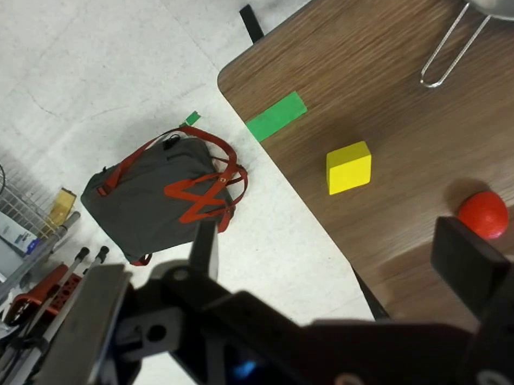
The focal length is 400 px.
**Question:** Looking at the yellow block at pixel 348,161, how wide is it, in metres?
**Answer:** Approximately 0.042m.

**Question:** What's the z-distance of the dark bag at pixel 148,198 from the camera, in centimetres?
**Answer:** Looks like 104.4cm.

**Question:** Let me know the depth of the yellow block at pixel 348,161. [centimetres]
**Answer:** 37.0cm, roughly.

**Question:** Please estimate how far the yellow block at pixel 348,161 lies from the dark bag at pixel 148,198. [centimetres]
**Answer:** The distance is about 77.0cm.

